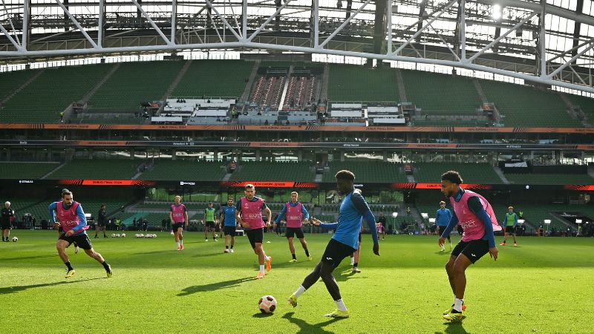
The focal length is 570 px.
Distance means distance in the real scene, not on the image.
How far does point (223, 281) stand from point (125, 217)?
44619 millimetres

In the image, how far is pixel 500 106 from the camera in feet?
219

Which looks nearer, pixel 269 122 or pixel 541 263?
pixel 541 263

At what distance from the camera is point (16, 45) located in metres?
24.0

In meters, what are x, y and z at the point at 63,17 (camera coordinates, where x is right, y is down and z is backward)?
(-23.99, -15.37, -58.19)

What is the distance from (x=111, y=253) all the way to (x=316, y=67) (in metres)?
59.8

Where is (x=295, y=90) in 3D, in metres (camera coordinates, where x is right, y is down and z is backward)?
(-0.23, -9.61, -71.50)

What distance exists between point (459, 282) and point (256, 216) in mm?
6927

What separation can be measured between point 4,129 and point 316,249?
52806 millimetres

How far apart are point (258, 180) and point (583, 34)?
109 feet

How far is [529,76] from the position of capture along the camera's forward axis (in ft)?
74.6

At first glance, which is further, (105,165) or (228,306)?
(105,165)

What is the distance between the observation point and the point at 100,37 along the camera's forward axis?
2439 cm

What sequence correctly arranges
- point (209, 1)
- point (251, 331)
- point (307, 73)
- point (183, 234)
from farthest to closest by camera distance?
point (307, 73) > point (183, 234) > point (209, 1) > point (251, 331)

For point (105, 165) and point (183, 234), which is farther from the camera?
point (105, 165)

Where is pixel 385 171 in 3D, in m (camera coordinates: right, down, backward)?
(9.61, 0.44, -61.34)

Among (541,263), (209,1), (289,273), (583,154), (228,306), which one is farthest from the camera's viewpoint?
(583,154)

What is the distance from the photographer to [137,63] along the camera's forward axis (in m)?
78.5

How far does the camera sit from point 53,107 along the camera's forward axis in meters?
67.6

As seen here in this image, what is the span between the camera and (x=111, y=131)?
65.3 m

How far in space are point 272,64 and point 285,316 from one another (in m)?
71.3

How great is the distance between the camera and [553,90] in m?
70.8

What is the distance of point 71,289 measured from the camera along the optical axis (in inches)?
431
